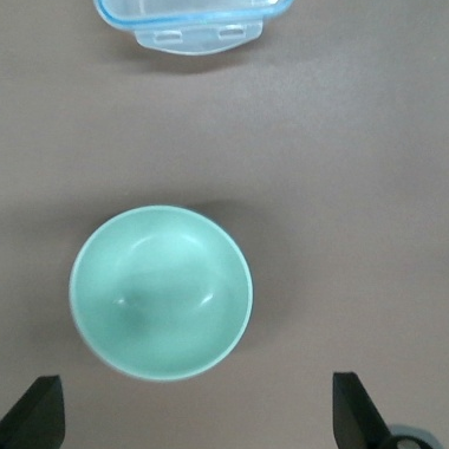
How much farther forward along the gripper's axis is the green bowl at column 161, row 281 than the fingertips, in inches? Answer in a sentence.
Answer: Along where the gripper points, the separation between its tips and the green bowl at column 161, row 281 is 8.3 inches.
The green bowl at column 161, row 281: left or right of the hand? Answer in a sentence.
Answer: To reach the green bowl at column 161, row 281, the hand has to go left.
